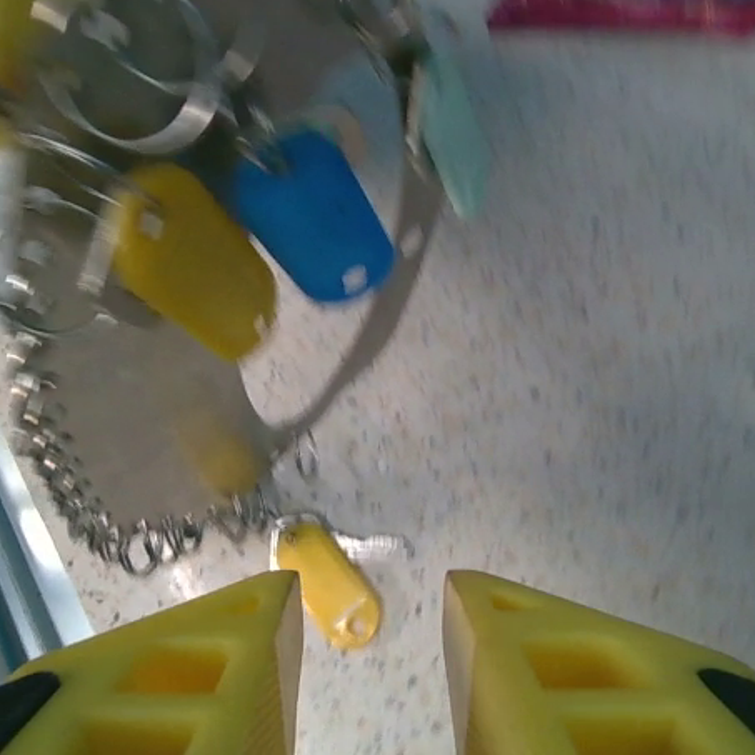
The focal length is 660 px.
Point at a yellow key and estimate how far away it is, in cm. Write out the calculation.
Location: (184, 259)
Edge pixels: (145, 302), (235, 223)
Size in pixels = sqrt((235 - 145)**2 + (302 - 223)**2) = 120 px
Real size ~ 2.2 cm
Depth = focal length * real size / size in pixels = 660 * 2.2 / 120 = 12.1 cm
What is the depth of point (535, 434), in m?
0.233
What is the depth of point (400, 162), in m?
0.298
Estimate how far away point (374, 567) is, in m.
0.231
